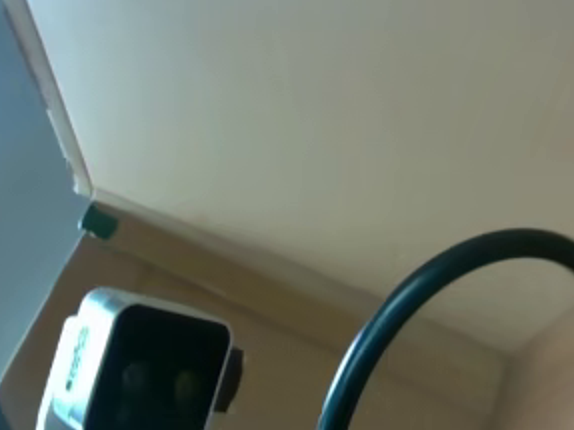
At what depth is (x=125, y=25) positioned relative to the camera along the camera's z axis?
29.29 inches

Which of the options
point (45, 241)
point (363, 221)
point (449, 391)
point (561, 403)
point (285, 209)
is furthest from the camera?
point (45, 241)

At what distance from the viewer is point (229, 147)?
2.827ft

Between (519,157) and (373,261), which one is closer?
(519,157)

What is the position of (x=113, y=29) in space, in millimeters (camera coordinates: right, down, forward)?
(-195, -209, 757)

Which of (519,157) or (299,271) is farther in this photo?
(299,271)

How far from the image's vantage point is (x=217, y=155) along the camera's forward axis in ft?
2.918

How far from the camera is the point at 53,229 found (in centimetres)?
246.2

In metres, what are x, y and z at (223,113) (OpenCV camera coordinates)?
(-0.076, -0.122, 0.800)

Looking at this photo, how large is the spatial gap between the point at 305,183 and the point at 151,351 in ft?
2.193

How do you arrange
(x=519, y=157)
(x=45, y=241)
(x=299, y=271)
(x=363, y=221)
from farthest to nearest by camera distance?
(x=45, y=241), (x=299, y=271), (x=363, y=221), (x=519, y=157)

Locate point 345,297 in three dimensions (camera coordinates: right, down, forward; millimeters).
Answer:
(97, 136, 1058)

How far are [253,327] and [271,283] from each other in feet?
0.264

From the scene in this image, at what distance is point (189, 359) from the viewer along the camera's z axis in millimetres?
197

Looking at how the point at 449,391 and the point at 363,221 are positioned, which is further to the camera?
the point at 449,391

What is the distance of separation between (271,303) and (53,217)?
164.8 cm

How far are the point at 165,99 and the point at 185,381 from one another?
67.5 centimetres

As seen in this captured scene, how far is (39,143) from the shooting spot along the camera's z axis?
2.599 meters

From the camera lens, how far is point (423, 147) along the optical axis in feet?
2.264

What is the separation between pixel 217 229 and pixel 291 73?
0.452 m

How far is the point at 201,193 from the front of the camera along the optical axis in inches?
39.43

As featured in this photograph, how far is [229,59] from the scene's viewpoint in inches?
27.93

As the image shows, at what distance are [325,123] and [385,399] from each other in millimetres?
495
